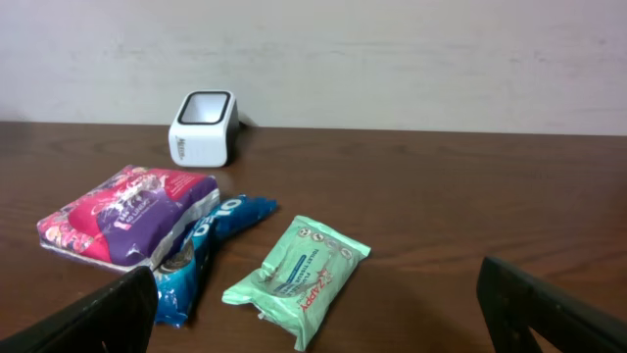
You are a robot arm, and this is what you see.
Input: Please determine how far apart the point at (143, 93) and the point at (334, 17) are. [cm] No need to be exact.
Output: 39 centimeters
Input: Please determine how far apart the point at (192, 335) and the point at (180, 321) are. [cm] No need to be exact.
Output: 2 centimeters
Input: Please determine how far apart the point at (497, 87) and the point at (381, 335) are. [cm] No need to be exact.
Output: 48 centimeters
